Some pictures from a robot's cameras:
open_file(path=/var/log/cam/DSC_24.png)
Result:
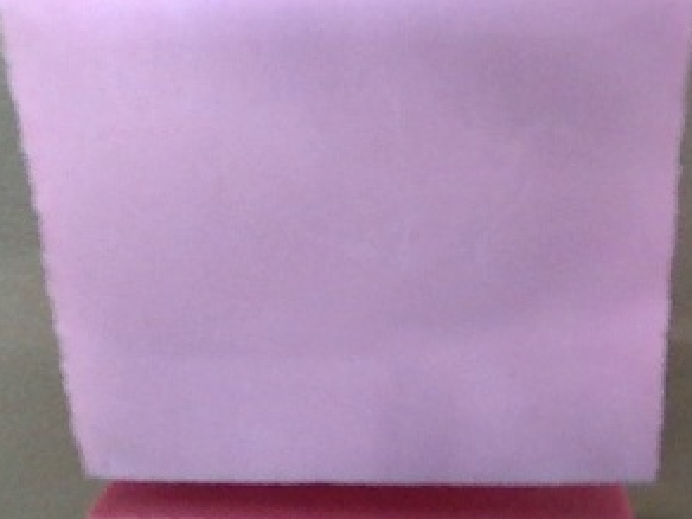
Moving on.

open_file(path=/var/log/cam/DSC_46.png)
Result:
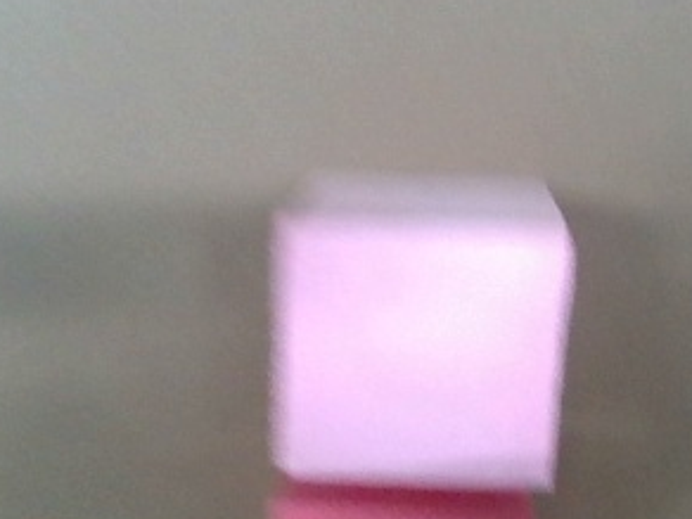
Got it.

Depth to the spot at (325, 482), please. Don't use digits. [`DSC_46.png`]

twenty-one centimetres

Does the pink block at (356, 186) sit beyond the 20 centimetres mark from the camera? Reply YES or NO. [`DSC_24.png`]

NO

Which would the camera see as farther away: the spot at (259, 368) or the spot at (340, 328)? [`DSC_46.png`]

the spot at (259, 368)

